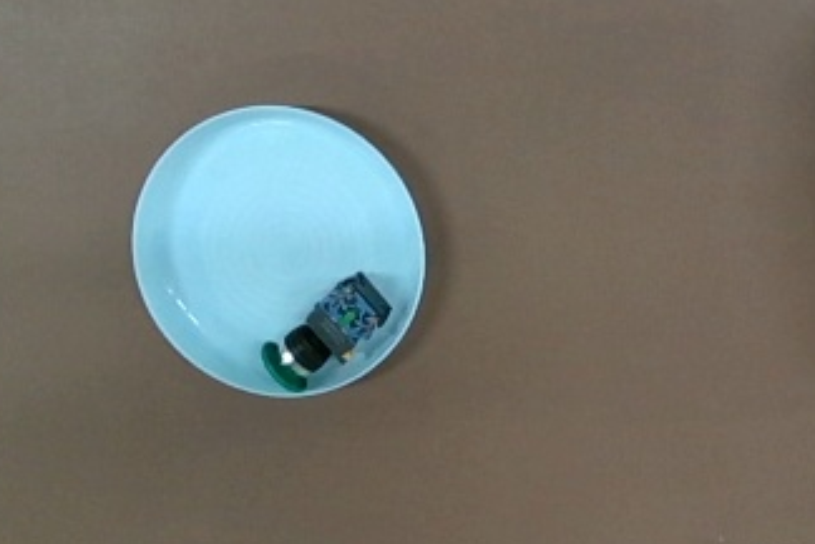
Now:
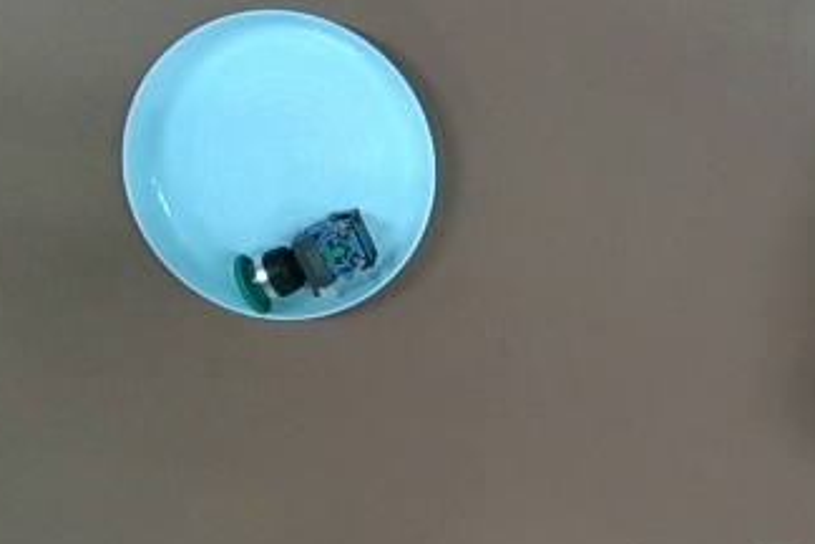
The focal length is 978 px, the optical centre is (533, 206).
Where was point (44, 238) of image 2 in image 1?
[93, 373]
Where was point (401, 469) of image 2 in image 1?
[472, 507]
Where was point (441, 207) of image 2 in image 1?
[435, 249]
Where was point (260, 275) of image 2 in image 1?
[286, 357]
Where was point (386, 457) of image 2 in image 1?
[455, 498]
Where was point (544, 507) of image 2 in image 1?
[619, 510]
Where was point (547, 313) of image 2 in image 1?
[565, 322]
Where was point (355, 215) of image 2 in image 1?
[359, 278]
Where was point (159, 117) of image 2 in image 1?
[162, 235]
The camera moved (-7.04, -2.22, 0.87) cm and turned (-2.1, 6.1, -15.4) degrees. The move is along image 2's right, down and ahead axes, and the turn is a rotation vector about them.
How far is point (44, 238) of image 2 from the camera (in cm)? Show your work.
In image 1: (93, 373)
Lens distortion: small
Corrected for the turn = (93, 373) rotated by (2.1, -6.1, 15.4) degrees = (-62, 202)
Parallax in x = -62 - 44 = -106 px
Pixels from centre = -62 - 533 = -595 px
Depth = (focal length × move right - pixels from centre × move ahead) / parallax = (978 × (-7.04) - (-595) × 0.87) / (-106) = (-6885.12 - (-517.65)) / (-106) = -6367.47 / (-106) = 60.1 cm
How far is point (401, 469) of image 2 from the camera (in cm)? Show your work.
In image 1: (472, 507)
Lens distortion: small
Corrected for the turn = (472, 507) rotated by (2.1, -6.1, 15.4) degrees = (295, 432)
Parallax in x = 295 - 401 = -106 px
Pixels from centre = 295 - 533 = -238 px
Depth = (focal length × move right - pixels from centre × move ahead) / parallax = (978 × (-7.04) - (-238) × 0.87) / (-106) = (-6885.12 - (-207.06)) / (-106) = -6678.06 / (-106) = 63.0 cm
